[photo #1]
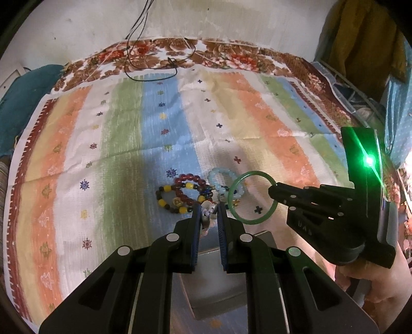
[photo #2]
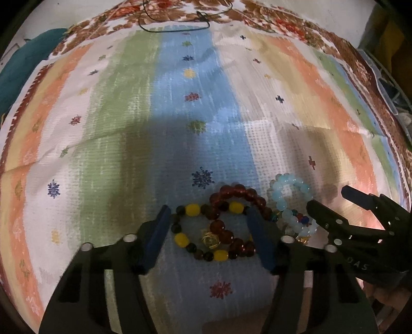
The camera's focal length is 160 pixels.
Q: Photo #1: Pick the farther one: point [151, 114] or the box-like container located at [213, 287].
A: Point [151, 114].
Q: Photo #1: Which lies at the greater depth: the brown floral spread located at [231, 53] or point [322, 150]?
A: The brown floral spread located at [231, 53].
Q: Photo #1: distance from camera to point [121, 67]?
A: 0.505 m.
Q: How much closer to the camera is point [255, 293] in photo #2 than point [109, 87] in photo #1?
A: 0.307 m.
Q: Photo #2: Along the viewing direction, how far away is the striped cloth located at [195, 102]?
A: 0.192 m.
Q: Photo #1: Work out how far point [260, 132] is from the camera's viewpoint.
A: 0.404 m.
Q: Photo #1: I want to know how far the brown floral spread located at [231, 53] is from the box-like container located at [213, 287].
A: 0.919 m.
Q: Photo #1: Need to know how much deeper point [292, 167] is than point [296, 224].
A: 0.241 m.
